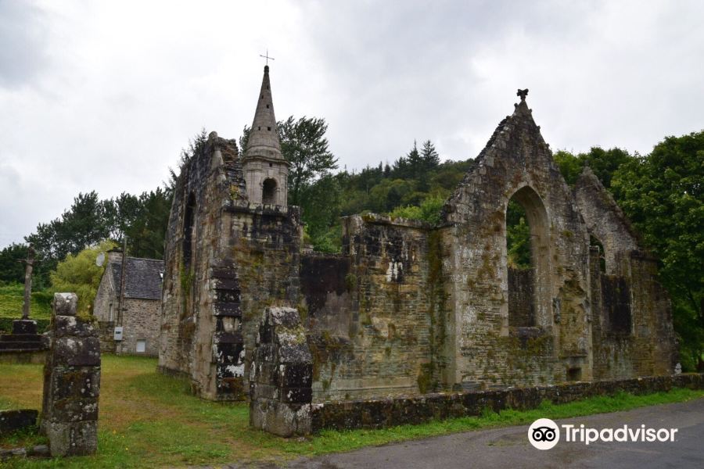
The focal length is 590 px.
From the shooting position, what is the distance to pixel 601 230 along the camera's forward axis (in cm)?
2203

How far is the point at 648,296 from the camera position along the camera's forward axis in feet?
69.7

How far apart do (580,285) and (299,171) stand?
33.2 metres

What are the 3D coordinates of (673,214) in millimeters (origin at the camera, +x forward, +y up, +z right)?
(20562, 698, 11260)

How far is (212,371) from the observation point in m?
12.4

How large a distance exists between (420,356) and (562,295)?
512 cm

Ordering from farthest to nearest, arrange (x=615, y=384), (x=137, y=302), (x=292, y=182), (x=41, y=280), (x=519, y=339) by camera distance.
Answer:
(x=41, y=280)
(x=292, y=182)
(x=137, y=302)
(x=519, y=339)
(x=615, y=384)

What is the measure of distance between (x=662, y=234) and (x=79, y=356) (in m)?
20.3

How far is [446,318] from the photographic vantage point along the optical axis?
15.5 meters

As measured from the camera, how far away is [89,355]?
744cm

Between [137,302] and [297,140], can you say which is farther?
[297,140]

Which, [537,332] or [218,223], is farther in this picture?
[537,332]

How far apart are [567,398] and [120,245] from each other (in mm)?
56258

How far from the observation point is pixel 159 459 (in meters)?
7.35

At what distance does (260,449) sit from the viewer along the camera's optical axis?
8016 mm

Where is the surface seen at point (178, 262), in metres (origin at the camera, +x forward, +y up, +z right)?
(17.11, -0.81, -5.04)

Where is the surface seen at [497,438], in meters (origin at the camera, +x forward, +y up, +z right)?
(9.15, -3.17, 2.27)

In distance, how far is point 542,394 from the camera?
11773 mm

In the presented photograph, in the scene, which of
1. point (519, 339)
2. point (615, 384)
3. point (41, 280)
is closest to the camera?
point (615, 384)

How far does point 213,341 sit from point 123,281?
22.5 metres

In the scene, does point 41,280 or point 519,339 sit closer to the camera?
point 519,339

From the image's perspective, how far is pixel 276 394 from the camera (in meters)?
8.72

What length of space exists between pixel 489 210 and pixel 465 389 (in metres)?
4.89
